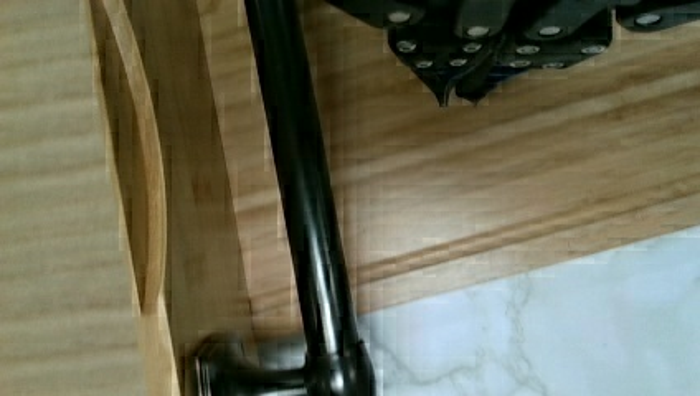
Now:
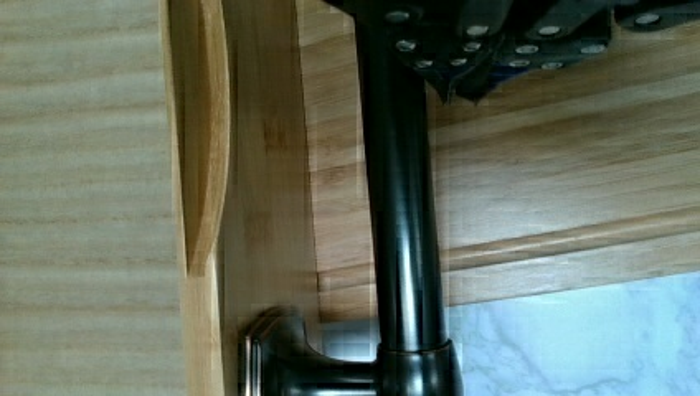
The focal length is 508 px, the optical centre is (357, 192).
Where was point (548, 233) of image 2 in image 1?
[405, 255]
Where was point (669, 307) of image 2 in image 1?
[499, 305]
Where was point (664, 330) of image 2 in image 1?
[497, 323]
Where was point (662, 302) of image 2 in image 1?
[493, 302]
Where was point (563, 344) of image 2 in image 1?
[424, 342]
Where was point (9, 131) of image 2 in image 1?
out of view
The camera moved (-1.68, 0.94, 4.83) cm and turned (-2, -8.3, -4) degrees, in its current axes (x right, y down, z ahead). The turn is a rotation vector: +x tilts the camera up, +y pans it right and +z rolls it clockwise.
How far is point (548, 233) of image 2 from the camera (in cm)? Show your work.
Same point in image 1: (405, 255)
Lens distortion: small
Without the rotation = (405, 255) rotated by (2, 8.3, 4) degrees = (476, 244)
Shift in x = 476 - 548 = -72 px
Pixels from centre = 476 - 357 = 119 px
Depth = (focal length * move right - pixels from centre * move ahead) / shift = (508 * (-1.68) - 119 * 4.83) / (-72) = (-853.44 - 574.77) / (-72) = -1428.21 / (-72) = 19.8 cm
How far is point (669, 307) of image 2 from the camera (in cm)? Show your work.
Same point in image 1: (499, 305)
Lens distortion: small
Without the rotation = (499, 305) rotated by (2, 8.3, 4) degrees = (573, 305)
Shift in x = 573 - 669 = -96 px
Pixels from centre = 573 - 357 = 216 px
Depth = (focal length * move right - pixels from centre * move ahead) / shift = (508 * (-1.68) - 216 * 4.83) / (-96) = (-853.44 - 1043.28) / (-96) = -1896.72 / (-96) = 19.8 cm
